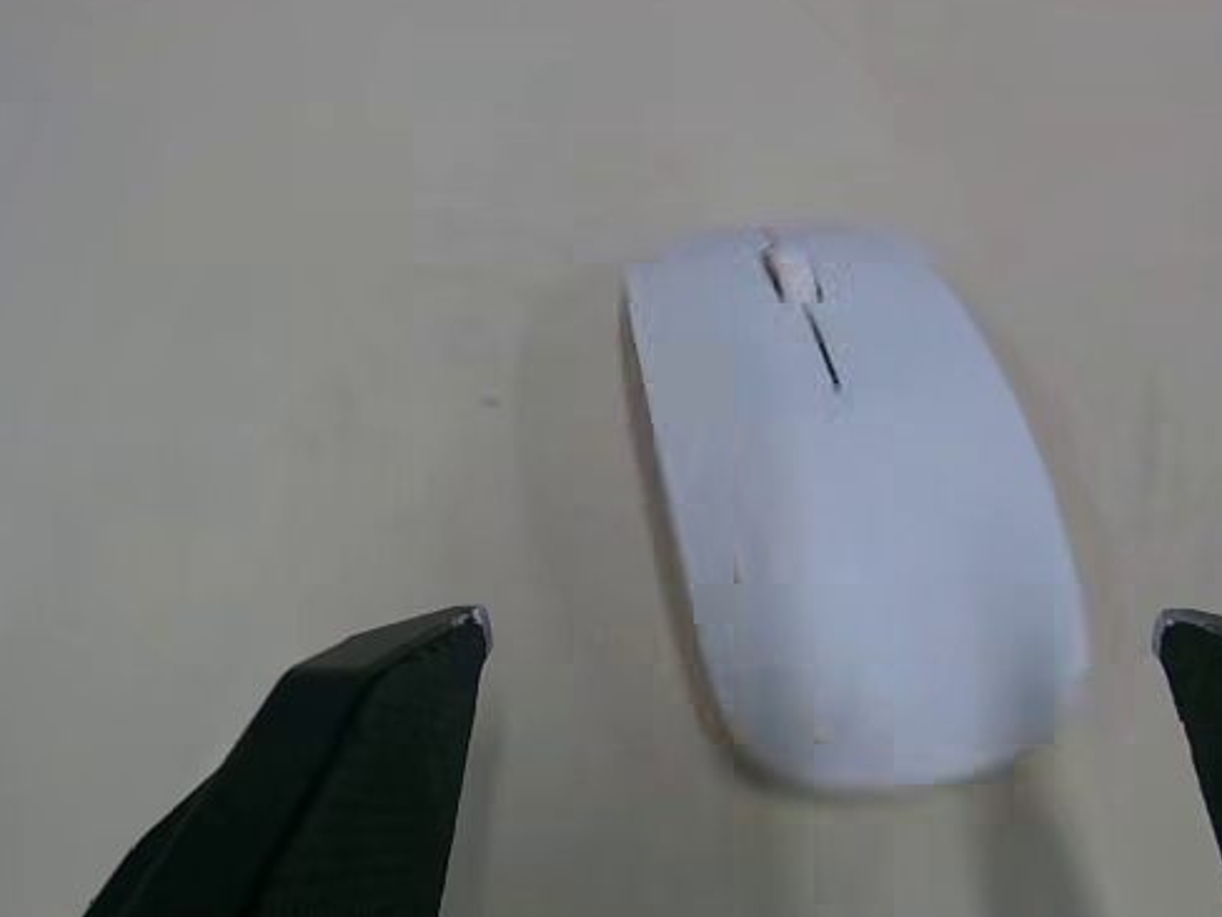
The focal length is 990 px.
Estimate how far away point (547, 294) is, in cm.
17.9
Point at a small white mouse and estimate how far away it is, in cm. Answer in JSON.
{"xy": [887, 605], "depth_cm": 12.7}
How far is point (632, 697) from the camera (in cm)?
13.4
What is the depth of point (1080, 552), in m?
0.154
